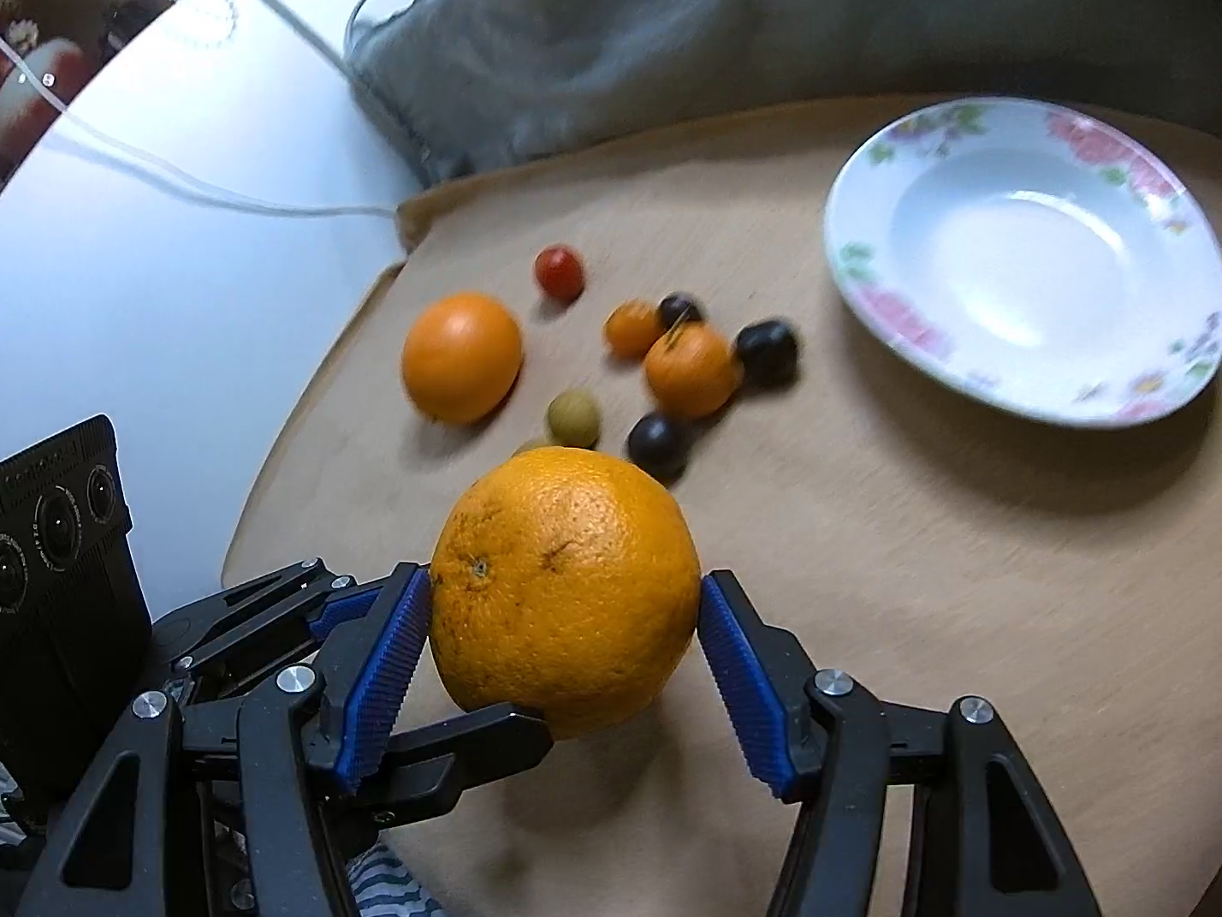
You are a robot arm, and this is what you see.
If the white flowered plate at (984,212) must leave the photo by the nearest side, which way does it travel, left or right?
right

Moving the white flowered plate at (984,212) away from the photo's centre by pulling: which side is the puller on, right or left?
right

